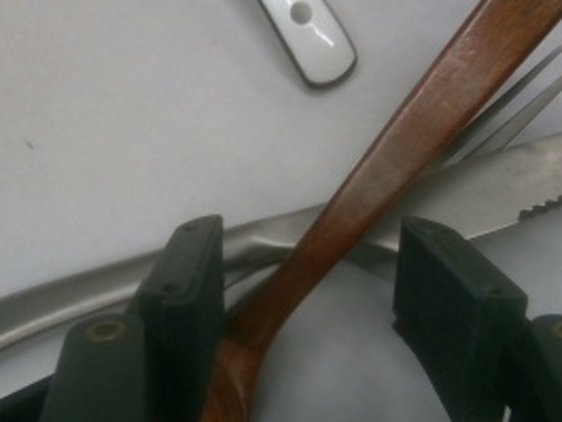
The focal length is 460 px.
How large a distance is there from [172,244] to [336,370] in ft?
0.188

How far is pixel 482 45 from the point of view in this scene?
9.8 cm

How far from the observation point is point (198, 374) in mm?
72

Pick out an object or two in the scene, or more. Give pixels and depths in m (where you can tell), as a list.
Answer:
- fork [512,94]
- brown wooden spoon [435,100]: 0.099 m

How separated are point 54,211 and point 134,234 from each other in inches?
1.07

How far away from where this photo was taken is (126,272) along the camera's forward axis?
4.21 inches

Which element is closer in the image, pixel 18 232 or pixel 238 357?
pixel 238 357

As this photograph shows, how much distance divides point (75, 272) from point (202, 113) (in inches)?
2.35

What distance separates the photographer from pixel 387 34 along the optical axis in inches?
5.40

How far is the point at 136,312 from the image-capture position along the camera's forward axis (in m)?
0.070

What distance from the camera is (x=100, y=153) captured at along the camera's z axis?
139 millimetres

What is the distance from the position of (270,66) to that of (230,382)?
9.1 centimetres

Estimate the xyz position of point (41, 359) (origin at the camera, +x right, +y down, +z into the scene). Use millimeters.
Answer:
(-66, 41, 124)

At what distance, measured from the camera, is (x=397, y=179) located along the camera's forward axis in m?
0.094

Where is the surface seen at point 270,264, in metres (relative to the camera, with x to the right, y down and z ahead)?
(-0.002, 0.011, 0.099)

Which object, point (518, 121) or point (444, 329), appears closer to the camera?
point (444, 329)

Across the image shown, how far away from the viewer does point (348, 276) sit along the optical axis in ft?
0.399

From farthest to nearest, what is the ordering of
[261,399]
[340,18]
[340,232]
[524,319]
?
[340,18] > [261,399] > [340,232] > [524,319]
